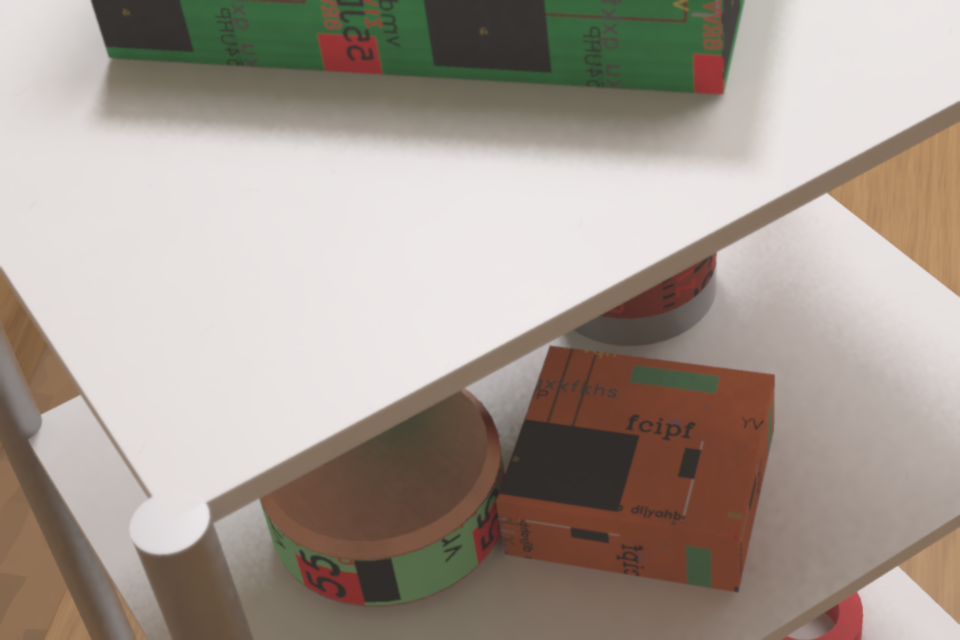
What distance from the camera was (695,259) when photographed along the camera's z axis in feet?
1.443

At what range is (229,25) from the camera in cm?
49.6

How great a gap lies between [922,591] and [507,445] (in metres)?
0.263

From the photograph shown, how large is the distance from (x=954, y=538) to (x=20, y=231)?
522mm

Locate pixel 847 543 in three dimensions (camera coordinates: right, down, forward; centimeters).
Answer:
(12.5, 7.6, 59.9)

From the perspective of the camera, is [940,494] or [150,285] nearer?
[150,285]

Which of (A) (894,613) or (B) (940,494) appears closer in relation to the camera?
(B) (940,494)

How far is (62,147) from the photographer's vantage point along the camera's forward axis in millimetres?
490

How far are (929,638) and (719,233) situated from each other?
413 millimetres

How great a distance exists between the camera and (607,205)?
0.448m

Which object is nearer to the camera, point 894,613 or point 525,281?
point 525,281

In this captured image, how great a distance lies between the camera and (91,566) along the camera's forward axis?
0.735 metres

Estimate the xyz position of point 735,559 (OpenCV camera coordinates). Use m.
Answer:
(0.083, 0.078, 0.577)

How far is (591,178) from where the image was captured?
1.497ft

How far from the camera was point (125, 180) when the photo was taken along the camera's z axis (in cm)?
47.7

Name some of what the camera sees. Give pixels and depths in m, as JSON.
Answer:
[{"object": "can", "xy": [395, 509], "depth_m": 0.586}]

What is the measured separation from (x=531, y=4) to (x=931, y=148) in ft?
2.030

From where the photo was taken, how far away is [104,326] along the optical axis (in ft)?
1.434
